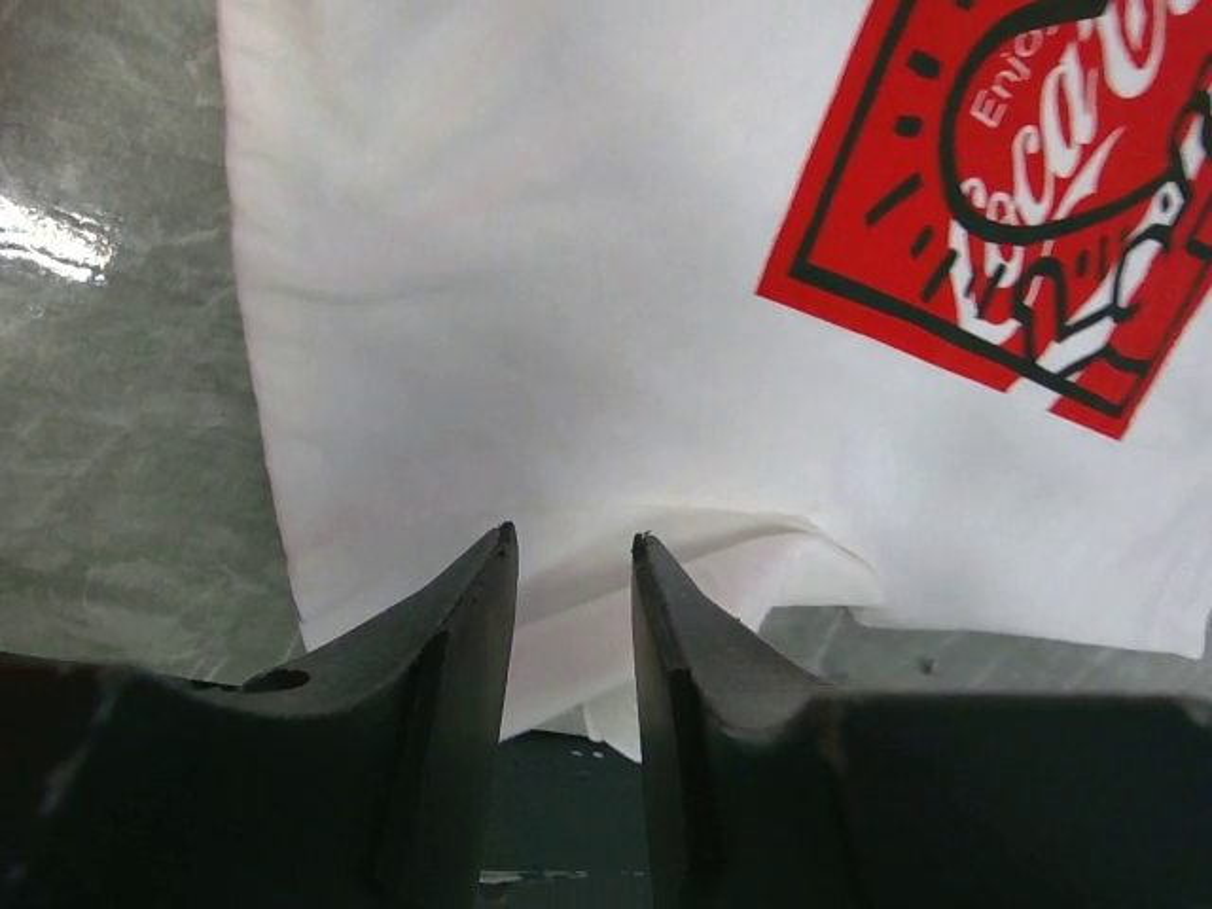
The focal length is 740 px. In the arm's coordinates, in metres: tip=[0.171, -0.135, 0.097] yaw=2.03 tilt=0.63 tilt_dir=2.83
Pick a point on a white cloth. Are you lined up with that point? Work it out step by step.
White cloth: at (512, 207)
Going straight down, the gripper lands at: (452, 405)
Gap right in the image ≈ 0.021 m
Gap up in the image ≈ 0.056 m
Image right, in the arm's axes = (cos(yaw), sin(yaw)) = (cos(2.03), sin(2.03)) = (-0.443, 0.896)
Image up, in the arm's axes = (-sin(yaw), cos(yaw)) = (-0.896, -0.443)
Move = gap right × image right + gap up × image up = 0.021 × (-0.443, 0.896) + 0.056 × (-0.896, -0.443) = (-0.059, -0.006) m
Target = tip + move = (0.171, -0.135) + (-0.059, -0.006) = (0.112, -0.141) m
Distance to move = √((-0.059)² + (-0.006)²) = 0.059 m
Lined up (within 0.02 m)? 0.059 ≥ 0.02, so no
